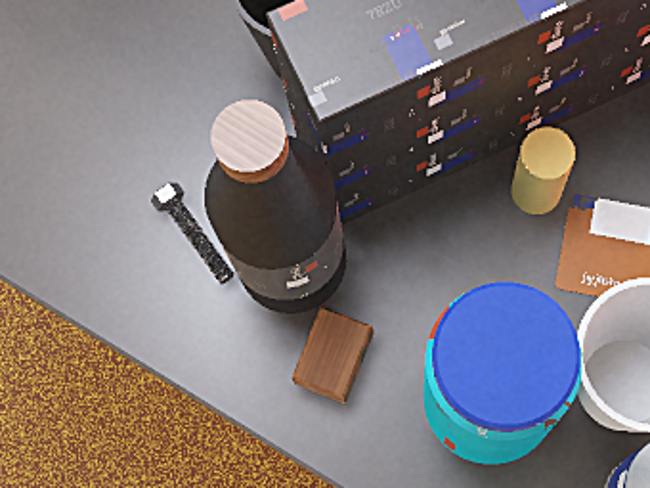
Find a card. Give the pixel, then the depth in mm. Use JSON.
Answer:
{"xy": [637, 247], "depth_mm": 818}

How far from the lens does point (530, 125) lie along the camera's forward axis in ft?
2.655

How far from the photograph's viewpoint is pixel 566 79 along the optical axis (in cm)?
75.6

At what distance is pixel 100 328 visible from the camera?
2.707 feet

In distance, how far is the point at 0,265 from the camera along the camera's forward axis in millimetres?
836

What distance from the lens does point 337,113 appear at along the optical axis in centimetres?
64.6

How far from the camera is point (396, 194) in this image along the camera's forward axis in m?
0.820
